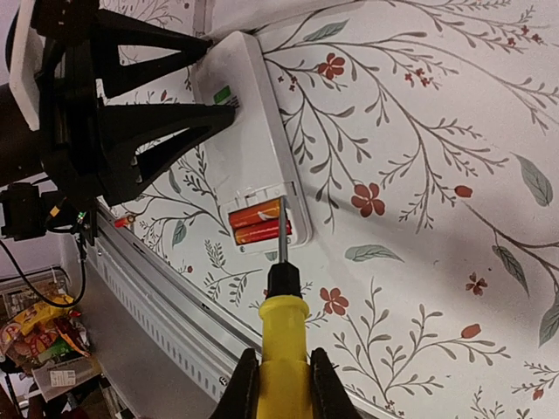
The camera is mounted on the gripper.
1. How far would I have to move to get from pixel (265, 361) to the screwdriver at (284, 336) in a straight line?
1.1 centimetres
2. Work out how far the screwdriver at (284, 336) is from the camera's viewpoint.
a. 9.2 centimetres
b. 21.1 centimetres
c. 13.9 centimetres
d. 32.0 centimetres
a
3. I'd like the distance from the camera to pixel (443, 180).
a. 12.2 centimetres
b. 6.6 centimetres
a
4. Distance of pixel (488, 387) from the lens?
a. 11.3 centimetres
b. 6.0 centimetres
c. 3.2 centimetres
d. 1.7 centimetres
a
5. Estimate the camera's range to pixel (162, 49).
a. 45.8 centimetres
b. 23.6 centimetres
b
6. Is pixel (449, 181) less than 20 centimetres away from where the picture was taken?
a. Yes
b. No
a
